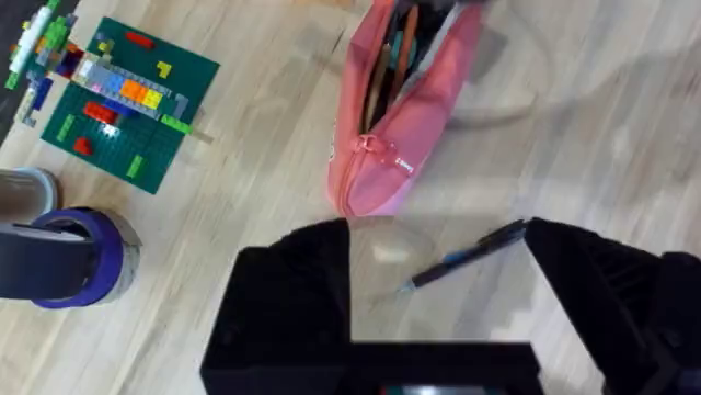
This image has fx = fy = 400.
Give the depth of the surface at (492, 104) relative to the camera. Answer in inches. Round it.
That's 16 in.

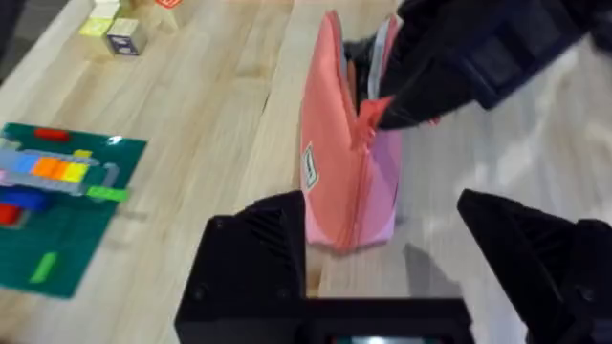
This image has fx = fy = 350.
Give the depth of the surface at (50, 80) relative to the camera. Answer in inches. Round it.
That's 16 in.

